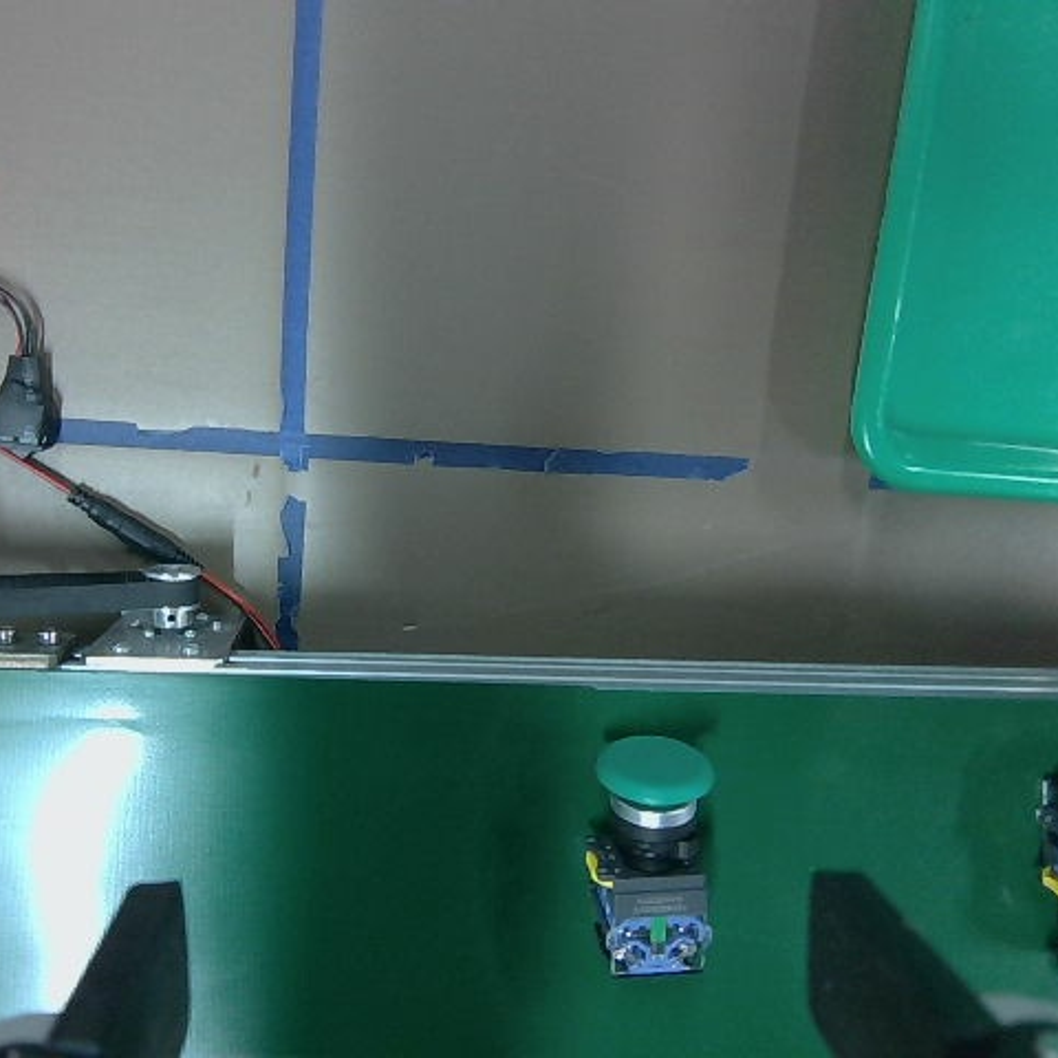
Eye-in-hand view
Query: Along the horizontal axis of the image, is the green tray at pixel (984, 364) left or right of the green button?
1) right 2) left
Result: 1) right
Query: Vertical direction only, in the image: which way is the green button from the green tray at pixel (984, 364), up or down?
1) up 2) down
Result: 2) down
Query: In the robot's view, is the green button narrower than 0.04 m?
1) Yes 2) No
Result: 1) Yes
